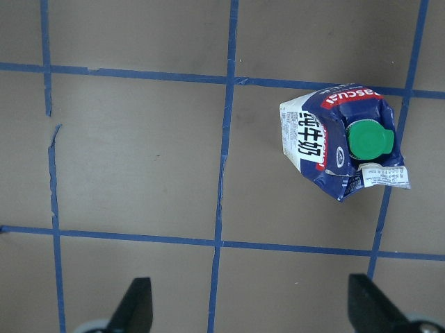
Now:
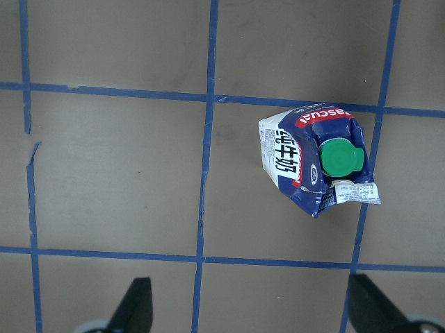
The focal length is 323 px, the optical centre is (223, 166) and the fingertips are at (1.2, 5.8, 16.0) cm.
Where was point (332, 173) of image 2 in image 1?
[359, 156]
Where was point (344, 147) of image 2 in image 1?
[373, 129]
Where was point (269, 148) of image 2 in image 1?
[291, 131]
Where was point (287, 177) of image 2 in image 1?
[310, 161]
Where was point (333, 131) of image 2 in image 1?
[361, 112]
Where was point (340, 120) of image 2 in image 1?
[369, 101]
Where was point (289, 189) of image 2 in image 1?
[312, 172]
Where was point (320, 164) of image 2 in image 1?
[347, 146]
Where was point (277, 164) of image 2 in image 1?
[300, 147]
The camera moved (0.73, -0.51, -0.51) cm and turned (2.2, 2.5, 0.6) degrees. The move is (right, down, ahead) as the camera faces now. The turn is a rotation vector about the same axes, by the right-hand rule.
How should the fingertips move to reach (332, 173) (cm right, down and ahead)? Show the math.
Same point in image 1: (359, 156)
Lens distortion: small
Corrected for the turn = (359, 156) rotated by (-2.2, -2.5, -0.6) degrees = (343, 167)
Shift in x = 343 − 332 = 11 px
Pixels from centre = 343 − 223 = 120 px
Depth = (focal length × move right − pixels from centre × move ahead) ÷ shift = (323 × 0.73 − 120 × (-0.51)) ÷ 11 = (235.79 − (-61.2)) ÷ 11 = 296.99 ÷ 11 = 27.0 cm
Right of the camera = (x − centre x) × depth ÷ focal length = (332 − 223) × 27.0 ÷ 323 = 9.1 cm
Down from the camera = (y − centre y) × depth ÷ focal length = (173 − 166) × 27.0 ÷ 323 = 0.6 cm
Offset = (right, down, depth) − fingertips = (9.1, 0.6, 27.0) − (1.2, 5.8, 16.0) = (7.9, -5.2, 11.0) cm
If I closed now, would that point be between the fingertips? no
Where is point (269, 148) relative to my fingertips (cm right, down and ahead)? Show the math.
Same point in image 1: (291, 131)
Lens distortion: small
Corrected for the turn = (291, 131) rotated by (-2.2, -2.5, -0.6) degrees = (276, 143)
Shift in x = 276 − 269 = 7 px, too small to triangulate
Estimated depth ≈ 38.0 cm
Right of the camera = (x − centre x) × depth ÷ focal length = (269 − 223) × 38.0 ÷ 323 = 5.4 cm
Down from the camera = (y − centre y) × depth ÷ focal length = (148 − 166) × 38.0 ÷ 323 = -2.1 cm
Offset = (right, down, depth) − fingertips = (5.4, -2.1, 38.0) − (1.2, 5.8, 16.0) = (4.2, -7.9, 22.0) cm
If I closed now, would that point be between the fingertips? no
